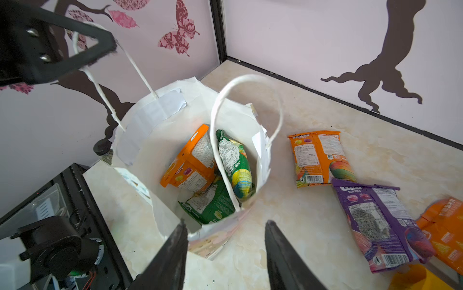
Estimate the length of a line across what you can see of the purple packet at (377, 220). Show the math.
Physical span ≈ 11.5 cm
Opposite edges: (353, 234), (404, 207)
Apparent span = √((404 - 353)² + (234 - 207)²) = 58 px
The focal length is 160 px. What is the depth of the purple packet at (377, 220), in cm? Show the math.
Distance from the camera = focal length × physical span / apparent span = 160 × 11.5 / 58 = 31.7 cm
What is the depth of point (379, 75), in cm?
45.9
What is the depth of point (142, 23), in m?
0.517
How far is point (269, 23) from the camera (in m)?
0.578
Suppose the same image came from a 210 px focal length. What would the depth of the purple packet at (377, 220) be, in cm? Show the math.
Distance from the camera = focal length × physical span / apparent span = 210 × 11.5 / 58 = 41.6 cm
